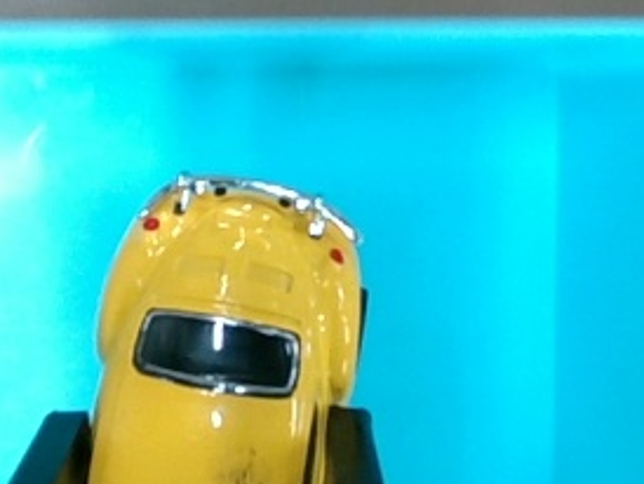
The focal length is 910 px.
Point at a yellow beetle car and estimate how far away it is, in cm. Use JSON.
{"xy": [231, 327], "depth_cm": 14.2}
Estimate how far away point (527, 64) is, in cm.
31.8
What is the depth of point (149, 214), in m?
0.16
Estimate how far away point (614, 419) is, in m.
0.30
